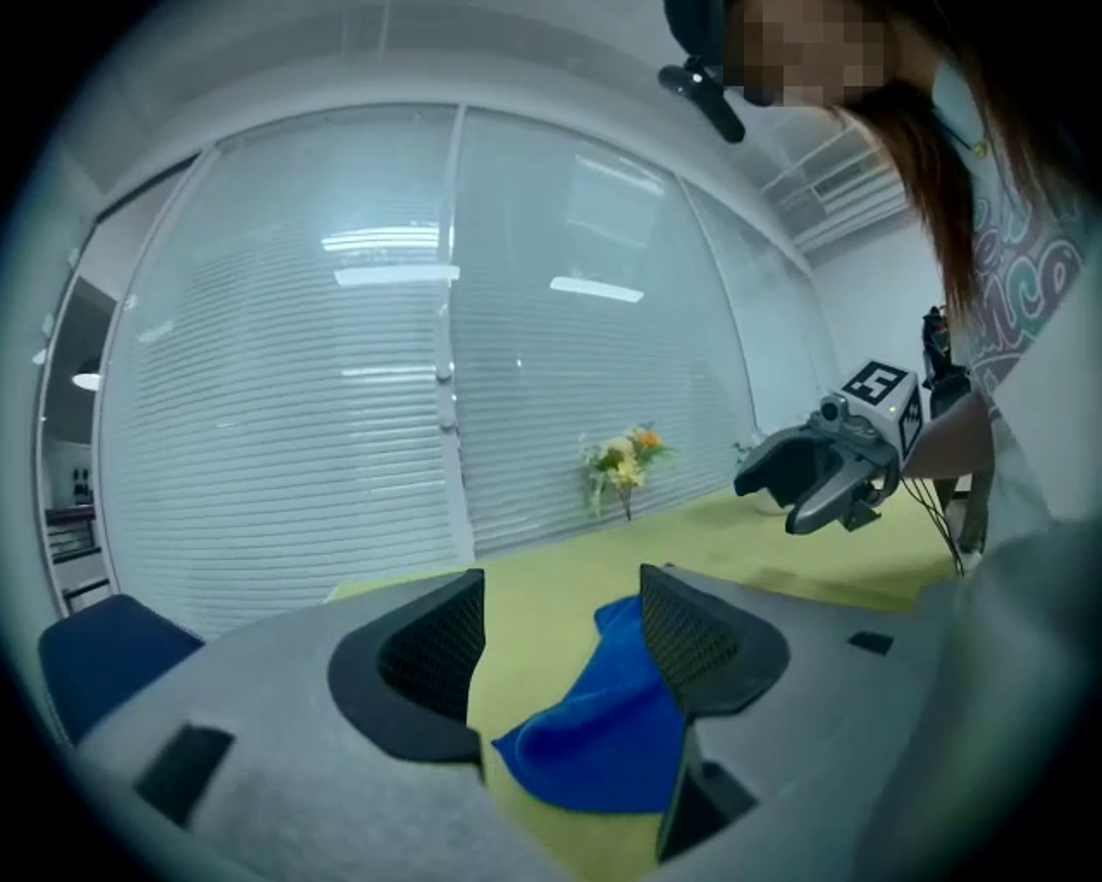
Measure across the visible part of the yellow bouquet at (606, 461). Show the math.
Physical size ~ 14.3 cm
Edges: (586, 449), (644, 483)
Apparent size = sqrt((644 - 586)**2 + (483 - 449)**2) = 67 px
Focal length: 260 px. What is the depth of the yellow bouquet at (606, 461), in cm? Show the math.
Distance from the camera = focal length * physical size / apparent size = 260 * 14.3 / 67 = 55.5 cm
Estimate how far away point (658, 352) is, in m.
0.701
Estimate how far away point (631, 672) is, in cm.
17.0
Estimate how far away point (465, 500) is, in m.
0.475
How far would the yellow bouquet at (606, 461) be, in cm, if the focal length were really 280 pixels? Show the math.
Distance from the camera = focal length * physical size / apparent size = 280 * 14.3 / 67 = 59.8 cm
